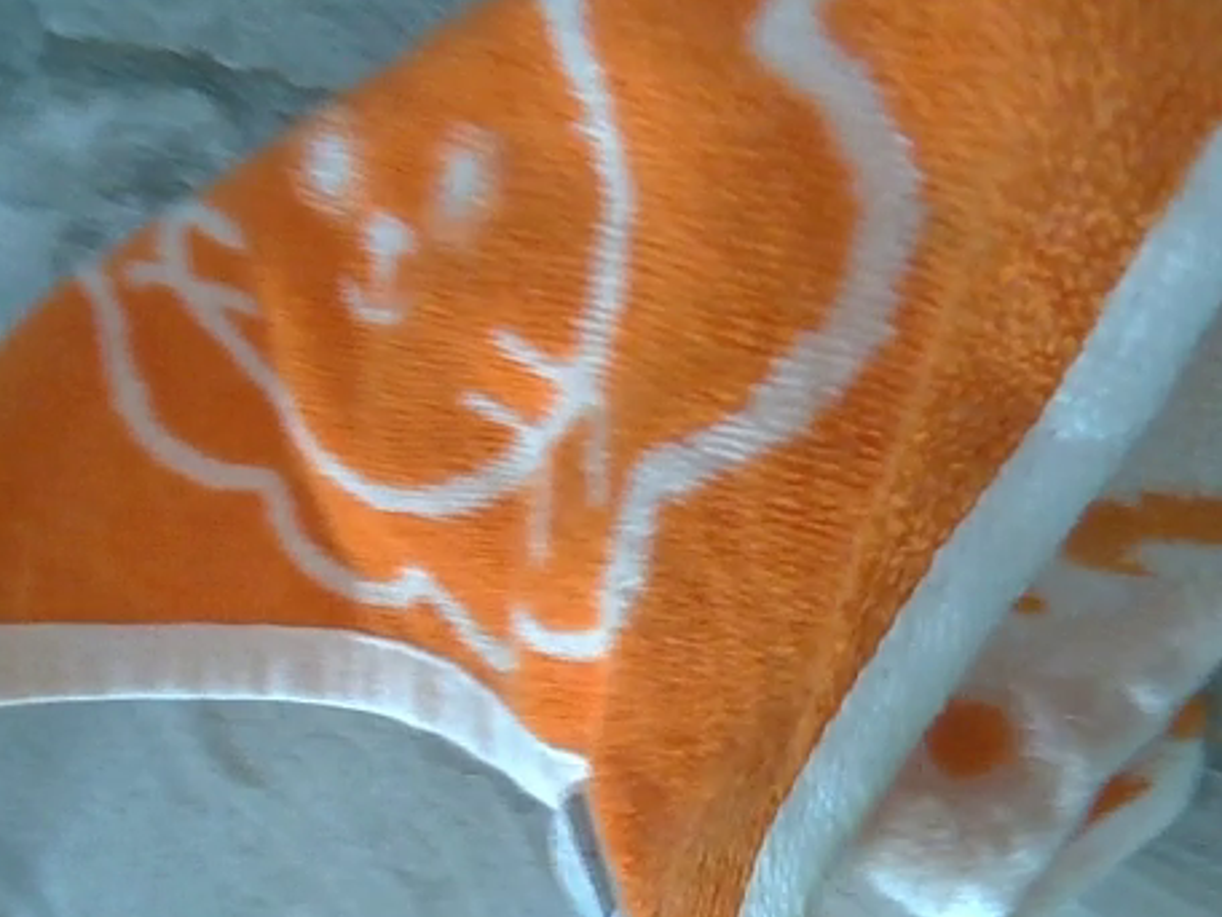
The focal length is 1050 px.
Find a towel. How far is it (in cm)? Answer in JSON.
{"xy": [765, 398], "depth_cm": 11.8}
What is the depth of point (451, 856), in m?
0.21
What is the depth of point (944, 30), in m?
0.10
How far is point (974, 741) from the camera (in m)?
0.12
